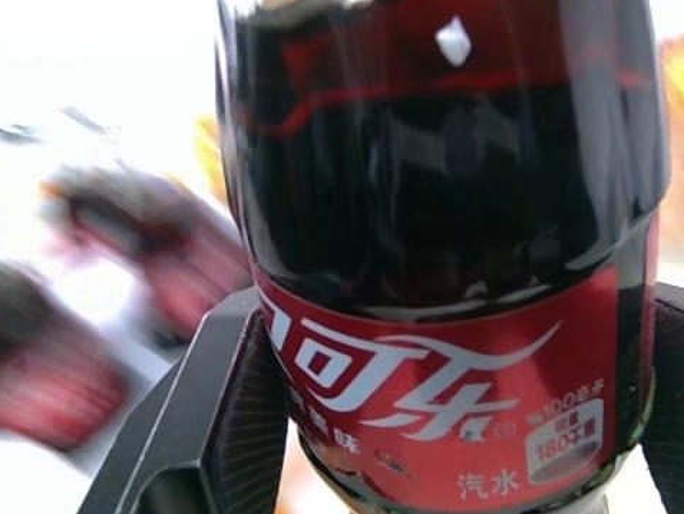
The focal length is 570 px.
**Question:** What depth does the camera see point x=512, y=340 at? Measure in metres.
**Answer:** about 0.056 metres

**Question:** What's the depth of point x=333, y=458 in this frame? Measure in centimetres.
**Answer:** about 6.9 centimetres

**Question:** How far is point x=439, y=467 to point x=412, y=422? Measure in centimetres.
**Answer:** about 0.7 centimetres

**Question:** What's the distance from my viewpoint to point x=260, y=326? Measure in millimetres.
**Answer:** about 77 millimetres

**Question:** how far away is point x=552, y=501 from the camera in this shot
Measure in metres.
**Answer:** about 0.066 metres

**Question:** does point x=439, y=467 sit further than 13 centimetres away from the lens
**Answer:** no

